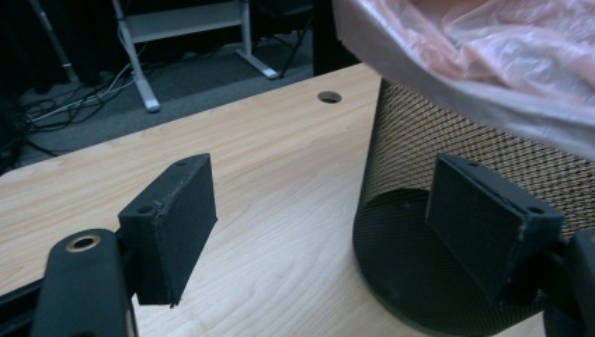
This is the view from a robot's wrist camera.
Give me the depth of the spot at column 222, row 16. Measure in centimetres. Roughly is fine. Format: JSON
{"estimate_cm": 207}
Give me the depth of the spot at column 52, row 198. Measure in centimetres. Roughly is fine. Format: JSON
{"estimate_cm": 40}
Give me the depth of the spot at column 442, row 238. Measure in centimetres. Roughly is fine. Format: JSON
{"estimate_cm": 9}
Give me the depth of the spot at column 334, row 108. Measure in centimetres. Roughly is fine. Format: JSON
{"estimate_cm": 59}
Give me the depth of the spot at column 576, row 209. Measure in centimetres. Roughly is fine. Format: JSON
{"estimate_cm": 16}
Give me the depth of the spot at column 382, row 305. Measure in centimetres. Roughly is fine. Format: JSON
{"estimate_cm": 31}
